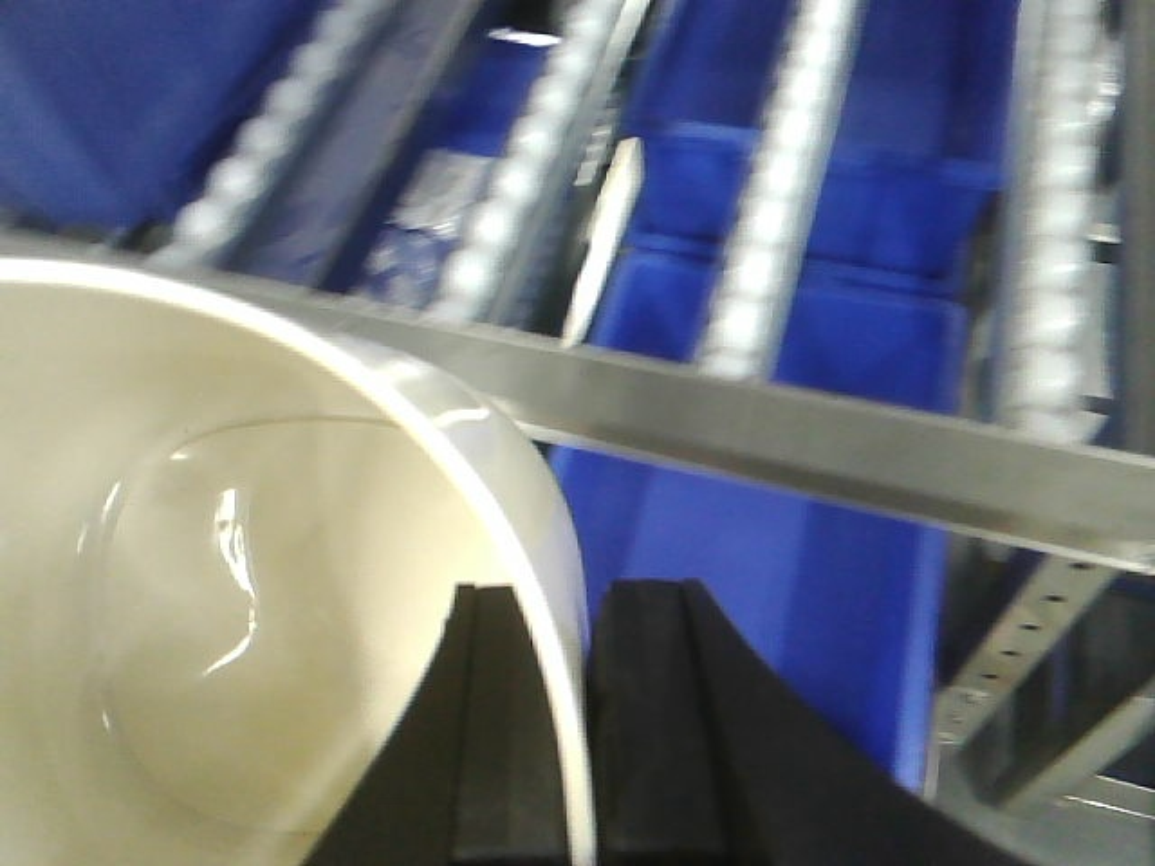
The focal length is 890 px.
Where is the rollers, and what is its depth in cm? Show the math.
Position in the image: (782, 179)
Opposite edges: (747, 177), (819, 196)
Size in pixels = sqrt((819 - 747)^2 + (196 - 177)^2) = 74 px
True size ≈ 4.6 cm
Depth = focal length * true size / size in pixels = 890 * 4.6 / 74 = 55.3 cm
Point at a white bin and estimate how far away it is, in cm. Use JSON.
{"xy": [235, 540], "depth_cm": 17.2}
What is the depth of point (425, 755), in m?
0.08
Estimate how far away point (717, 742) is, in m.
0.08
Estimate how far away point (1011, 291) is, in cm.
48.3
